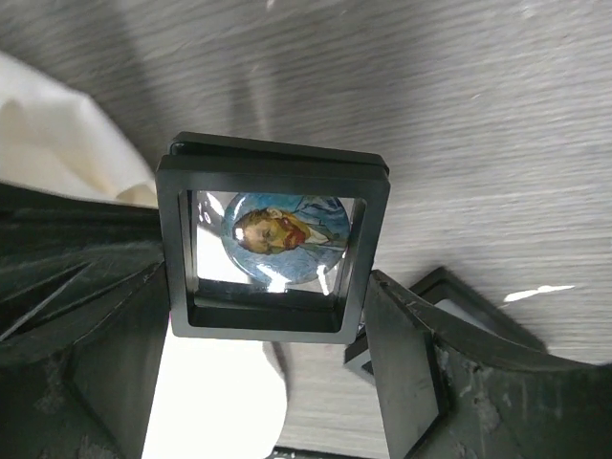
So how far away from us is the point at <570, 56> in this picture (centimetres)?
14.2cm
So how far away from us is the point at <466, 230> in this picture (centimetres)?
18.3cm
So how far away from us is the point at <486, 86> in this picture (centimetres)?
15.1cm
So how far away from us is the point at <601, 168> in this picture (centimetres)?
15.8cm
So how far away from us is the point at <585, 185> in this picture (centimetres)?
16.3cm
